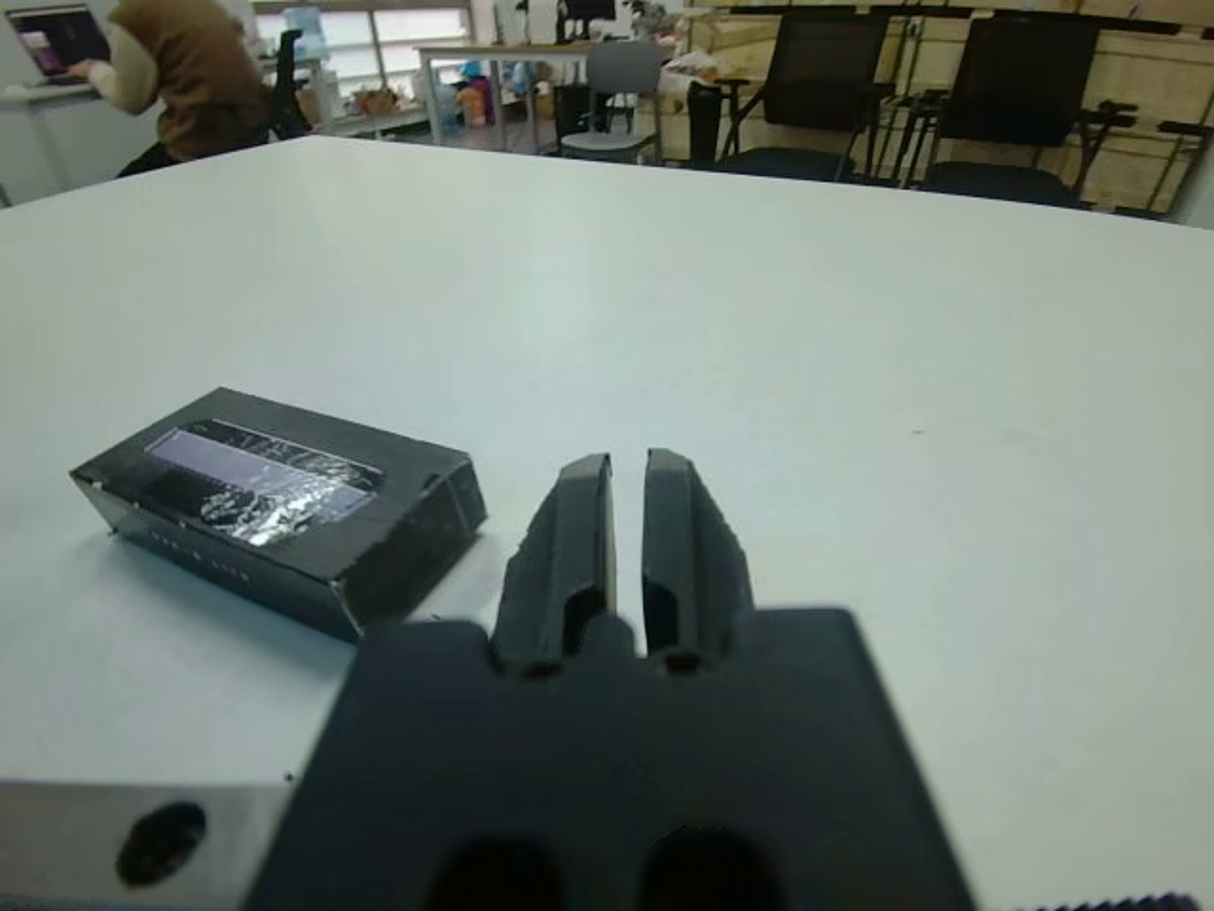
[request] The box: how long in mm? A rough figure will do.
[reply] 118 mm
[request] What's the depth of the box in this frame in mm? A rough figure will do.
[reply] 147 mm
